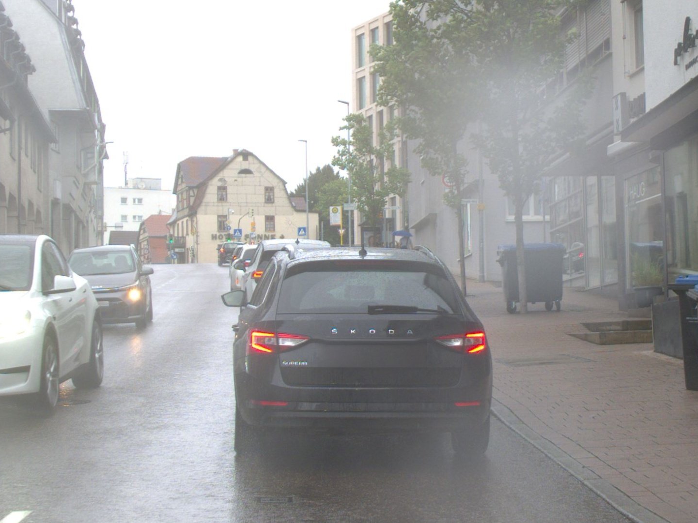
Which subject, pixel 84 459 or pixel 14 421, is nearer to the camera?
pixel 84 459

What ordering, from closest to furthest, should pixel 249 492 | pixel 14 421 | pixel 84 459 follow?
pixel 249 492
pixel 84 459
pixel 14 421

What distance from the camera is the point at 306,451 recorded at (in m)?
10.5

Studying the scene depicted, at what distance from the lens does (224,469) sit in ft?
35.5

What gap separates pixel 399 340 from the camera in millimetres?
10465

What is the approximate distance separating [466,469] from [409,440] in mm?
433

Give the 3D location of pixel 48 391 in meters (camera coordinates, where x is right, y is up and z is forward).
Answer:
(-2.59, -1.11, 14.24)

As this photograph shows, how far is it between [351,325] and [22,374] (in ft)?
14.9

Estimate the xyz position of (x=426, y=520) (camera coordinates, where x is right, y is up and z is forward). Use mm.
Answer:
(447, -1499, 9672)

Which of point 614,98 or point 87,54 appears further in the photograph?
point 87,54

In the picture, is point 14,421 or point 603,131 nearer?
point 14,421

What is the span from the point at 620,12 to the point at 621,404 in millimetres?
18366

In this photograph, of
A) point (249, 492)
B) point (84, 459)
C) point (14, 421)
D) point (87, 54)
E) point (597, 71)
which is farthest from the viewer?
point (87, 54)

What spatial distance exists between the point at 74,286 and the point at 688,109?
6.73 meters

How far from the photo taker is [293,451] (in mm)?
10949

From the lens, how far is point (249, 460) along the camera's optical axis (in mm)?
10524

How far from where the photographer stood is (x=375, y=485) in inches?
412

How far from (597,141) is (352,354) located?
2224cm

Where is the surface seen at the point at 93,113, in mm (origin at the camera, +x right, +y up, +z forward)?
(-11736, 6739, 75923)

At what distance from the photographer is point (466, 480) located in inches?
415

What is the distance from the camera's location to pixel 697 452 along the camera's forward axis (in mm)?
11885

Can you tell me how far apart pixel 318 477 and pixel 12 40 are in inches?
2068

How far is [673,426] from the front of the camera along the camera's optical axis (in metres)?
13.3
